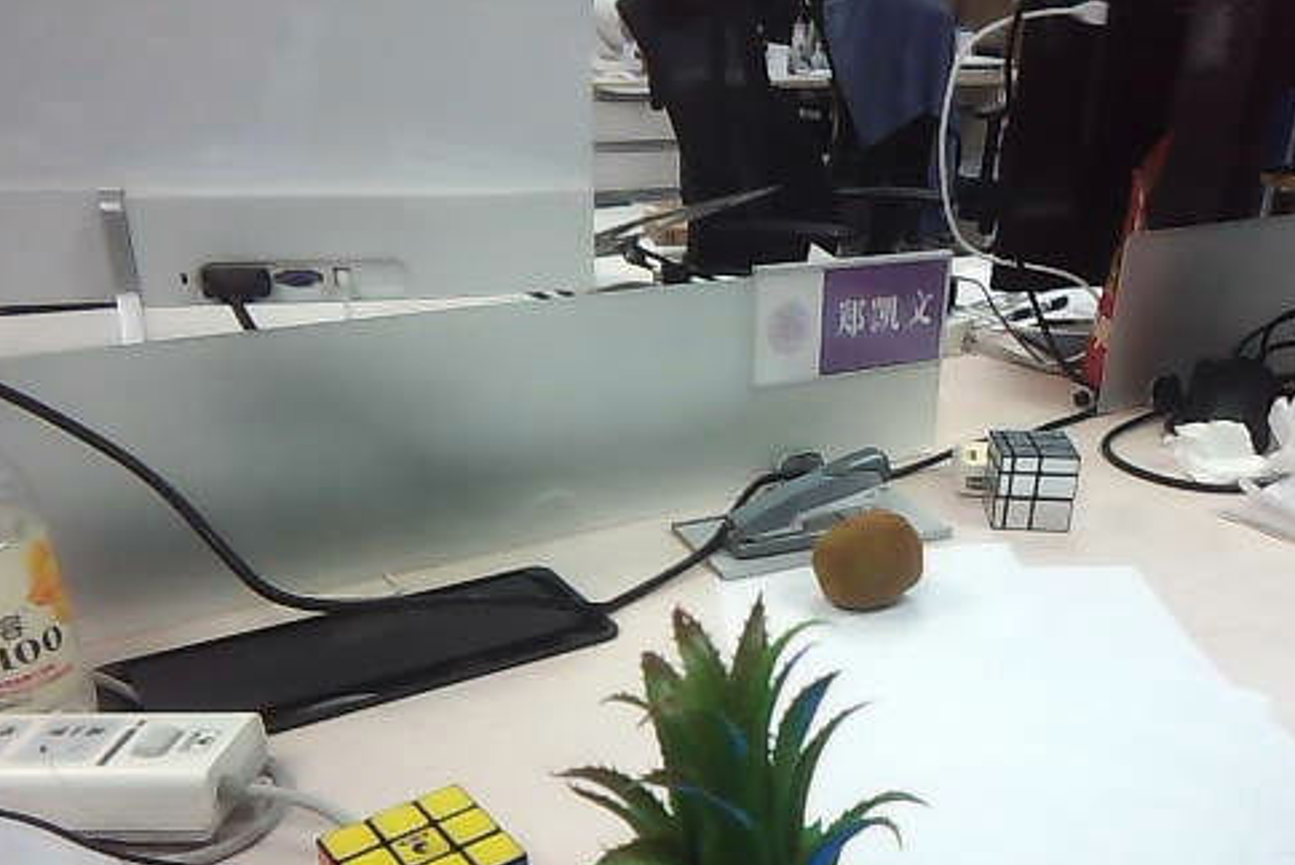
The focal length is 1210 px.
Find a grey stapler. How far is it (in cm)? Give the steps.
Pixel: (804, 507)
Edge pixels: (725, 545), (887, 475)
Size in pixels = √((887 − 725)² + (545 − 475)²) = 176 px
Actual size ≈ 12.6 cm
Depth = focal length × actual size ÷ size in pixels = 1210 × 12.6 ÷ 176 = 86.6 cm
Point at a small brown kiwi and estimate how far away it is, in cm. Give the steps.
Pixel: (870, 555)
Edge pixels: (820, 585), (918, 536)
Size in pixels = √((918 − 820)² + (585 − 536)²) = 110 px
Actual size ≈ 6.8 cm
Depth = focal length × actual size ÷ size in pixels = 1210 × 6.8 ÷ 110 = 74.8 cm
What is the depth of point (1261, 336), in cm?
121.2
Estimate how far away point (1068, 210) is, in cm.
125.3
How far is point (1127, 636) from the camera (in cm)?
74.7
